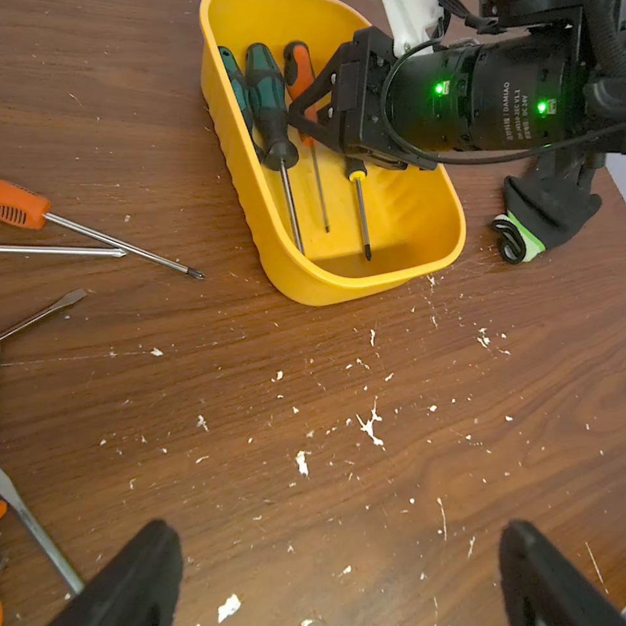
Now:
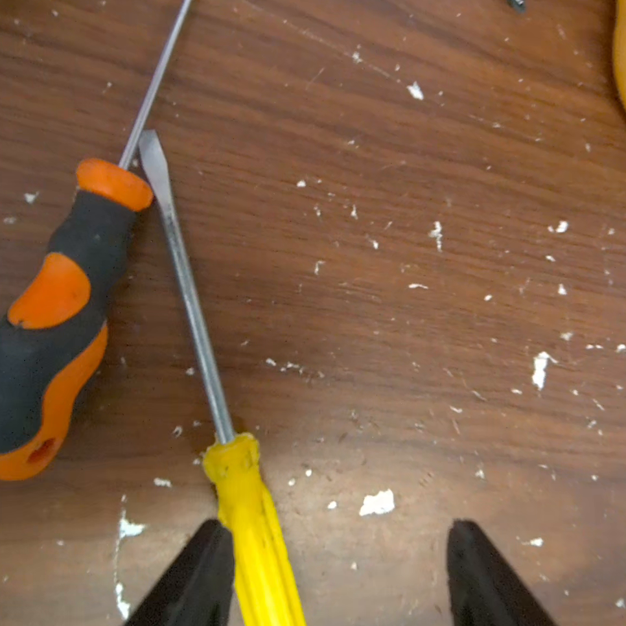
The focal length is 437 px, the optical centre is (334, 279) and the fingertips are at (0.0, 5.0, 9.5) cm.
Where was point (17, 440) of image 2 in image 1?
out of view
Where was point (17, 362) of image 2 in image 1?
out of view
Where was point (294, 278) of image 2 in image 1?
[118, 499]
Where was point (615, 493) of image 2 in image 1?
[385, 509]
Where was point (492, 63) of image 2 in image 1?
[198, 312]
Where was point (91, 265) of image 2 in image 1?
out of view
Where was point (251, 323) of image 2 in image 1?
[99, 542]
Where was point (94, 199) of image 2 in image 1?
out of view
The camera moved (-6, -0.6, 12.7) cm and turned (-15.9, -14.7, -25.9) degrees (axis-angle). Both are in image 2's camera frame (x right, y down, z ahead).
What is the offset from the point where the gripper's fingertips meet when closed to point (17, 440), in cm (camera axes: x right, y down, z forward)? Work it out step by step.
Same point in image 1: out of view, so can't triangulate
Estimated depth ≈ 10.4 cm
Right of the camera ≈ -7.6 cm
Down from the camera ≈ 3.6 cm
From the fingertips = (right, down, depth) - fingertips = (-7.6, 3.6, 10.4) - (0.0, 5.0, 9.5) = (-7.6, -1.4, 0.9) cm
Between the fingers? no
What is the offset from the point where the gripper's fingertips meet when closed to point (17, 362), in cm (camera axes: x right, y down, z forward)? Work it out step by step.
Same point in image 1: out of view, so can't triangulate
Estimated depth ≈ 10.4 cm
Right of the camera ≈ -7.6 cm
Down from the camera ≈ 1.8 cm
From the fingertips = (right, down, depth) - fingertips = (-7.6, 1.8, 10.4) - (0.0, 5.0, 9.5) = (-7.6, -3.2, 0.9) cm
Between the fingers? no
